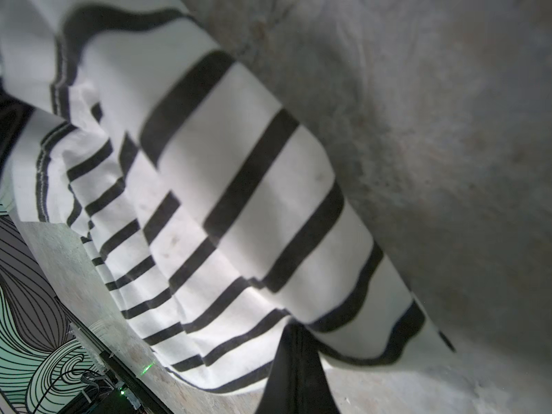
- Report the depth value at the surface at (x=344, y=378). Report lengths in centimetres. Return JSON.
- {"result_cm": 9.4}
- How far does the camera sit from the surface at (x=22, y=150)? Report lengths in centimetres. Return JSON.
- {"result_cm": 12.1}
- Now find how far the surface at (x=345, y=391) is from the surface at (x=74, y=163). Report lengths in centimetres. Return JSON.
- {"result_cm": 15.5}
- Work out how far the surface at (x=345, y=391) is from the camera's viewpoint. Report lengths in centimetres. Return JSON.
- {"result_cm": 9.7}
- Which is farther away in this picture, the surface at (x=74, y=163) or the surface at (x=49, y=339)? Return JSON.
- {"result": "surface at (x=49, y=339)"}
